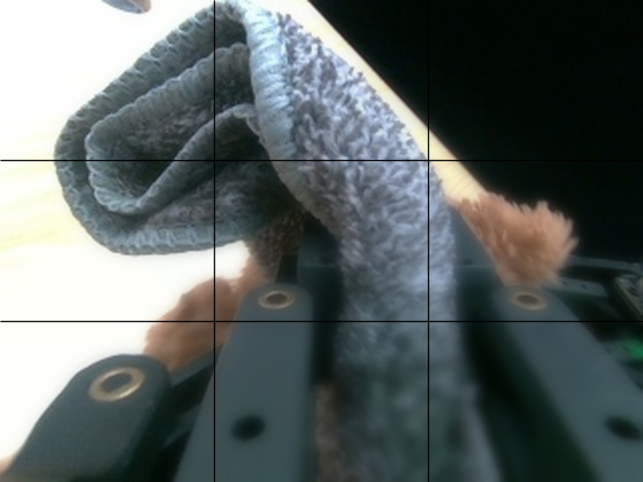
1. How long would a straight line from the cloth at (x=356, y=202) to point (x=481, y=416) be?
The real-world distance between the cloth at (x=356, y=202) and point (x=481, y=416) is approximately 44 millimetres.
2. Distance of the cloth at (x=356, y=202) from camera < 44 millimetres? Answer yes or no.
no
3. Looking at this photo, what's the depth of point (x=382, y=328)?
Measured from the camera, point (x=382, y=328) is 77 millimetres away.
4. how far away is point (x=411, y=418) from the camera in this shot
Point (x=411, y=418) has a depth from the camera of 75 millimetres.
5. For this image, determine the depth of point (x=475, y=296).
From where the picture was taken, point (x=475, y=296) is about 82 millimetres away.
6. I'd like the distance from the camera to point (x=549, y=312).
The camera sees point (x=549, y=312) at a depth of 72 millimetres.
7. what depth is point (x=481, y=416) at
Relative to the camera, point (x=481, y=416) sits at a depth of 74 millimetres.
